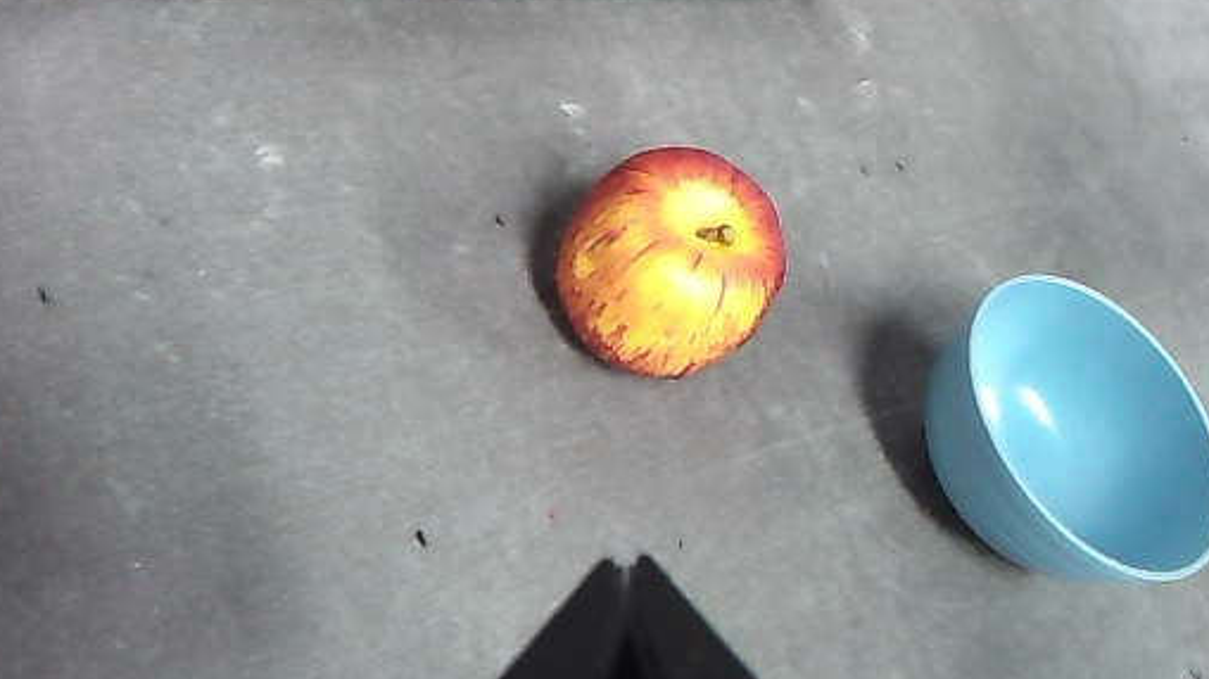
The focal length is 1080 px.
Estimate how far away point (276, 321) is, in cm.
33.7
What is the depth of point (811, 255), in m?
0.465
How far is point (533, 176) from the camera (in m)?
0.414
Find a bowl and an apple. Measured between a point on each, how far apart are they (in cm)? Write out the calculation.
Bowl: pixel (1072, 442), depth: about 46.0 cm
Apple: pixel (671, 255), depth: about 33.8 cm
Offset in the image plane: about 18.9 cm
Depth offset = 46.0 - 33.8 = 12.2 cm
Straight-line distance = sqrt(offset in the image plane^2 + depth offset^2) = sqrt(18.9^2 + 12.2^2) = 22.5 cm
